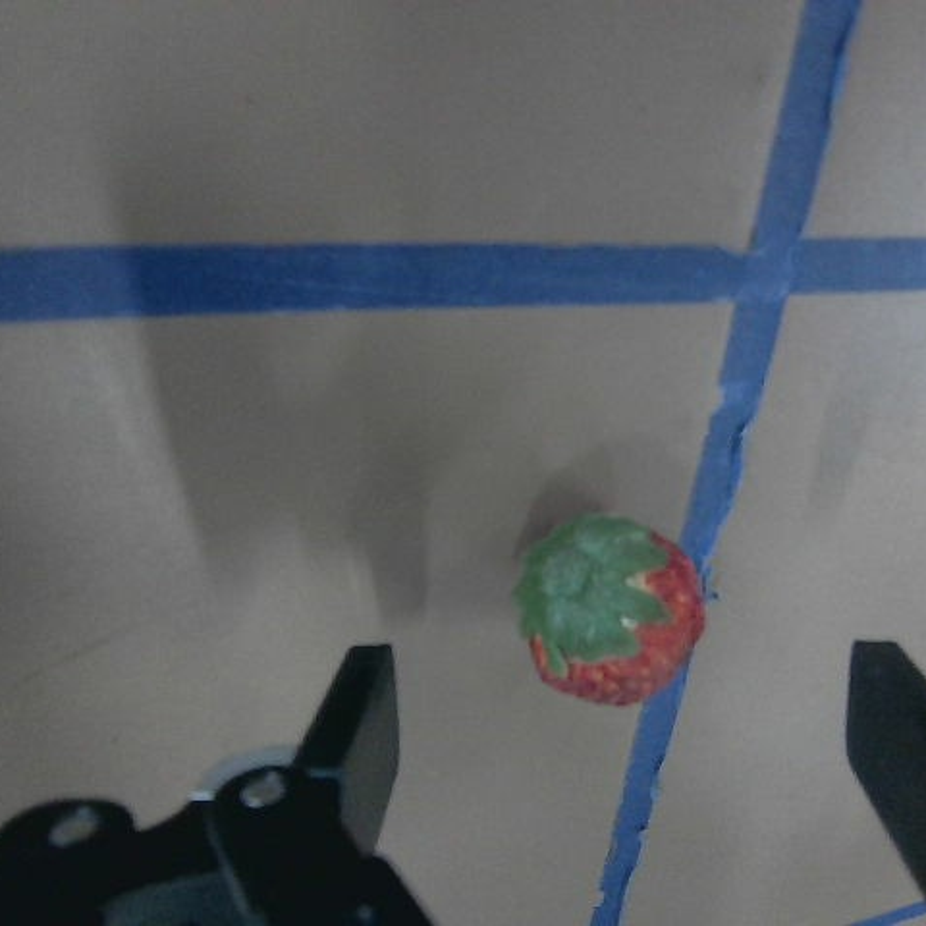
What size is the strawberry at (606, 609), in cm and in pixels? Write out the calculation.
Real size: about 3.0 cm
Endpoints: (521, 578), (694, 642)
Size in the image = sqrt((694 - 521)^2 + (642 - 578)^2) = 184 px
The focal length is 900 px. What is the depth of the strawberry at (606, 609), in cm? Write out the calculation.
Distance from the camera = focal length * real size / size in the image = 900 * 3.0 / 184 = 14.7 cm
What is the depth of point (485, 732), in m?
0.18
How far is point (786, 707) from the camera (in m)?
0.21
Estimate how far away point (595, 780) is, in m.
0.20
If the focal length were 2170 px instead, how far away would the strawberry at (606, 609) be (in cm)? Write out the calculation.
Distance from the camera = focal length * real size / size in the image = 2170 * 3.0 / 184 = 35.4 cm
